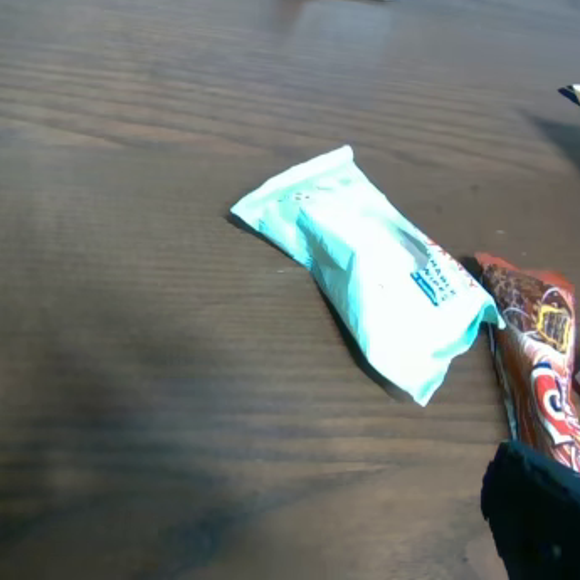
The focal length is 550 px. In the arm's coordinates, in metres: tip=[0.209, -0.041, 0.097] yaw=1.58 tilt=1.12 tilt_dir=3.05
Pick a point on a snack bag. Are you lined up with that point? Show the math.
Snack bag: pixel (411, 303)
Going straight down, the gripper lands at: (146, 574)
Gap right in the picture ~ 0.100 m
Gap up in the picture ~ 0.099 m
Picture right, in the arm's axes = (cos(yaw), sin(yaw)) = (cos(1.58), sin(1.58)) = (-0.009, 1.000)
Picture up, in the arm's axes = (-sin(yaw), cos(yaw)) = (-1.000, -0.009)
Move = gap right * picture right + gap up * picture up = 0.100 * (-0.009, 1.000) + 0.099 * (-1.000, -0.009) = (-0.100, 0.099) m
Goal = tip + move = (0.209, -0.041) + (-0.100, 0.099) = (0.109, 0.058) m
Distance to move = sqrt((-0.100)**2 + 0.099**2) = 0.141 m
Lined up (within 0.02 m)? 0.141 >= 0.02, so no
